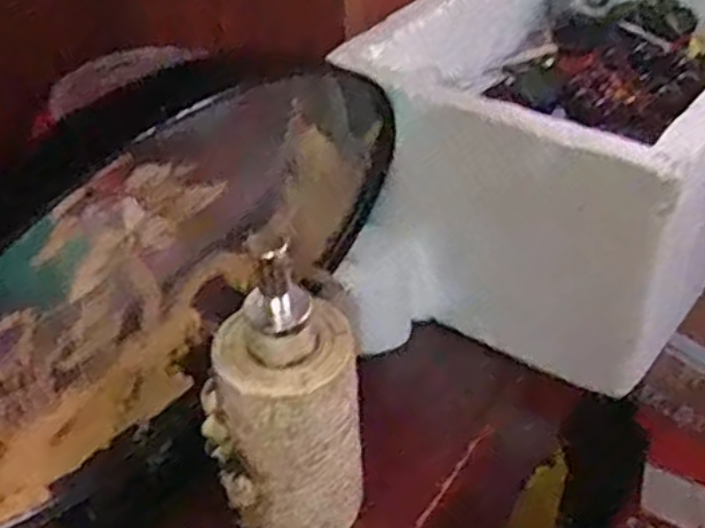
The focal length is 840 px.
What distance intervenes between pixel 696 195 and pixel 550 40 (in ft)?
0.803

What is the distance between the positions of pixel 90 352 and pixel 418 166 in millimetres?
221

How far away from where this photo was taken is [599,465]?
1010mm

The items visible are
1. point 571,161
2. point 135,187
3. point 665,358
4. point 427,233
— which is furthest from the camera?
point 665,358

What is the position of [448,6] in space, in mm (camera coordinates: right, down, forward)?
(66, -176, 581)

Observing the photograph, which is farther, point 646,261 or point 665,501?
point 665,501

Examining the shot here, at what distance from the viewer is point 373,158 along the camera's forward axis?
516 mm

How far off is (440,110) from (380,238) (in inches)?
4.33

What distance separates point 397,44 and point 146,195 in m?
0.229

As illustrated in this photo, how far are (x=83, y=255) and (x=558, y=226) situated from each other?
25.6 cm

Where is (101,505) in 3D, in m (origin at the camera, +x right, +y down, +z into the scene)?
(-0.141, 0.136, 0.468)

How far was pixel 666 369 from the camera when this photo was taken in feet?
3.069

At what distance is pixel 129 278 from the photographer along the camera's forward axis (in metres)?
0.407

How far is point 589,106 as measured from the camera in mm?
590

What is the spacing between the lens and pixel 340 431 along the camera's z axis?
406 millimetres

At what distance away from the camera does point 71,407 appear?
403 mm

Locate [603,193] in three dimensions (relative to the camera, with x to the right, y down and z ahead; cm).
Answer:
(13.1, -3.7, 43.6)

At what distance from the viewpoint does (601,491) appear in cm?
102.8

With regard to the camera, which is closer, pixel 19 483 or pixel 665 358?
pixel 19 483

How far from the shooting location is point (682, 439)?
955mm

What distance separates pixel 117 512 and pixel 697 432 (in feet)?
2.358

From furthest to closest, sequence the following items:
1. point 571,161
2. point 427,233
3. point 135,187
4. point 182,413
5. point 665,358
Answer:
1. point 665,358
2. point 427,233
3. point 182,413
4. point 571,161
5. point 135,187
